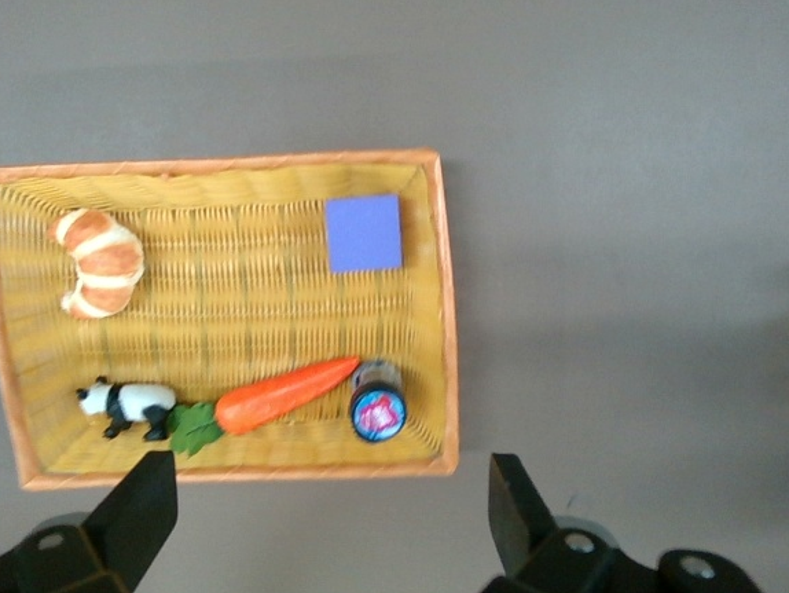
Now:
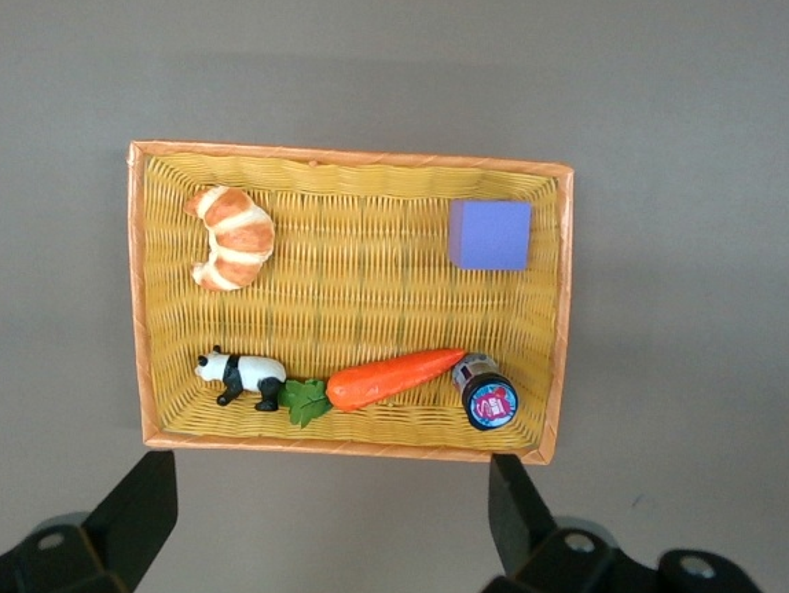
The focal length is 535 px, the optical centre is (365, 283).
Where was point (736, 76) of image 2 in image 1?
[617, 40]
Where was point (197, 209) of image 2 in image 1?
[56, 236]
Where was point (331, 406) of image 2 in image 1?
[223, 430]
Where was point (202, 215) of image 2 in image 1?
[62, 241]
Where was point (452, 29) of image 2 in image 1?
[310, 21]
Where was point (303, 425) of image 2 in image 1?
[191, 453]
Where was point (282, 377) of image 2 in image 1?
[168, 404]
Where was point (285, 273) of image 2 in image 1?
[164, 293]
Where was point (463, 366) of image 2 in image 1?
[358, 375]
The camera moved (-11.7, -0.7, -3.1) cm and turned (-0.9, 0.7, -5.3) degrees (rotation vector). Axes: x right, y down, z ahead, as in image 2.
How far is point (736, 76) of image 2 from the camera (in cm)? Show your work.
Match in image 1: (617, 40)
Lens distortion: small
With the camera's turn undone = (617, 40) rotated by (0.9, -0.7, 5.3) degrees = (632, 55)
Shift in x = 632 - 736 = -104 px
Pixels from centre = 632 - 365 = 267 px
Depth = (focal length × move right - pixels from centre × move ahead) / shift = (535 × (-11.7) - 267 × (-3.1)) / (-104) = (-6259.5 - (-827.7)) / (-104) = -5431.8 / (-104) = 52.2 cm
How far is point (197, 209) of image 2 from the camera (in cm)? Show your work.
Match in image 1: (56, 236)
Lens distortion: small
With the camera's turn undone = (56, 236) rotated by (0.9, -0.7, 5.3) degrees = (53, 198)
Shift in x = 53 - 197 = -144 px
Pixels from centre = 53 - 365 = -312 px
Depth = (focal length × move right - pixels from centre × move ahead) / shift = (535 × (-11.7) - (-312) × (-3.1)) / (-144) = (-6259.5 - 967.2) / (-144) = -7226.7 / (-144) = 50.2 cm
